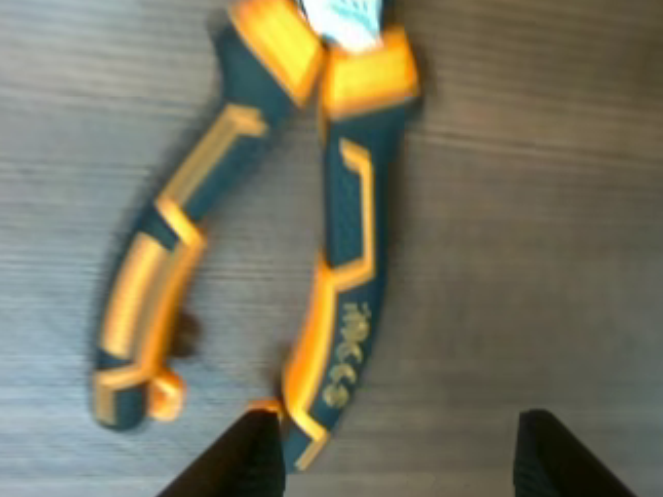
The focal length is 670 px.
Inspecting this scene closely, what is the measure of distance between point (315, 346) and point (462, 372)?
45mm

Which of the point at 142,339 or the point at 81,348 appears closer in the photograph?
the point at 142,339

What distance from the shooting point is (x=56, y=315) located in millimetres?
169

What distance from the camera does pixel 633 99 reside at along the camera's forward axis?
0.145 meters

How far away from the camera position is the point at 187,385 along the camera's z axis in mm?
176

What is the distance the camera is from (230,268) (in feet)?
0.536

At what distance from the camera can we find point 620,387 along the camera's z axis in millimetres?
174

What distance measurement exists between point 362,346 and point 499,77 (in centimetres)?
6.7

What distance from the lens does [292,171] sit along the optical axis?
0.154 m

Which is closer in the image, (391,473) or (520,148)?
(520,148)

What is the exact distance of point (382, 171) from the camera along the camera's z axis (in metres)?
0.137

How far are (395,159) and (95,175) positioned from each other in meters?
0.068

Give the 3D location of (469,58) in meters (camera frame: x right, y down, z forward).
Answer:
(0.031, -0.042, 0.143)

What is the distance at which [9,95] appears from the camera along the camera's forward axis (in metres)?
0.149

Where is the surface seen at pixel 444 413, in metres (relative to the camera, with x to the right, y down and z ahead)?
(0.030, 0.044, 0.178)

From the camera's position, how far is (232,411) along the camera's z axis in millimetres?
179

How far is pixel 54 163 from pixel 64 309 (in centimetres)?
3.6

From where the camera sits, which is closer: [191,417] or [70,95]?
[70,95]

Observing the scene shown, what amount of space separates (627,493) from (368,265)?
8.1cm

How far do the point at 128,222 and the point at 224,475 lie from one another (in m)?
0.097

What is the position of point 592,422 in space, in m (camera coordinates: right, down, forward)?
(0.072, 0.048, 0.179)
